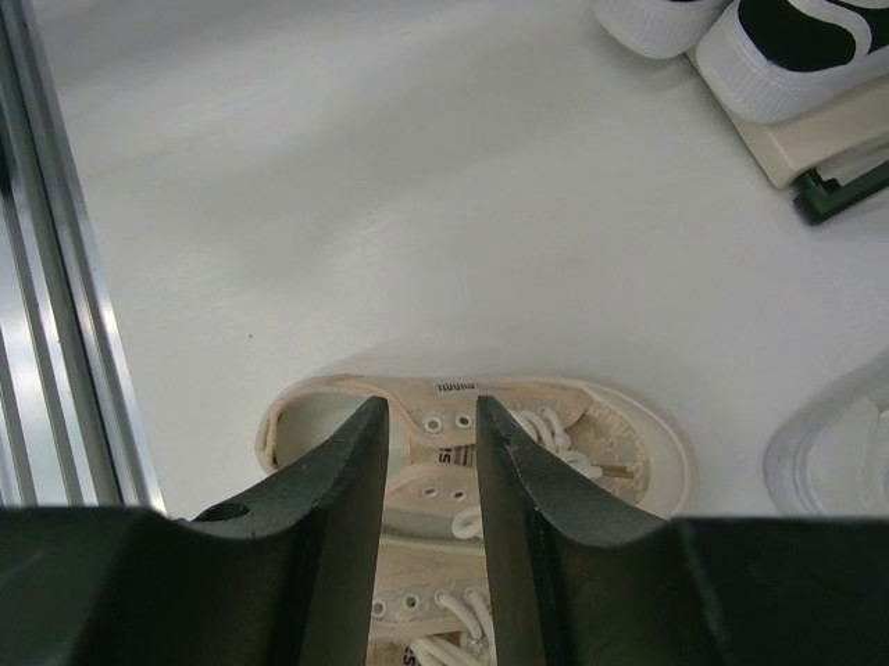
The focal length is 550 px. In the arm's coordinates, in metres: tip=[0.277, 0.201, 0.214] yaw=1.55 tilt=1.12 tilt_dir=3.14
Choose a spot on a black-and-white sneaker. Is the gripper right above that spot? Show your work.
Black-and-white sneaker: pixel (775, 58)
Going straight down, the gripper lands at: (446, 439)
Offset right in the picture ≈ 0.186 m
Offset up in the picture ≈ 0.209 m
Picture right, in the arm's axes = (cos(yaw), sin(yaw)) = (cos(1.55), sin(1.55)) = (0.021, 1.000)
Picture up, in the arm's axes = (-sin(yaw), cos(yaw)) = (-1.000, 0.021)
Move = offset right * picture right + offset up * picture up = 0.186 * (0.021, 1.000) + 0.209 * (-1.000, 0.021) = (-0.205, 0.190) m
Goal = tip + move = (0.277, 0.201) + (-0.205, 0.190) = (0.072, 0.391) m
Distance to move = sqrt((-0.205)^2 + 0.190^2) = 0.280 m
Lined up (within 0.02 m)? 0.280 >= 0.02, so no
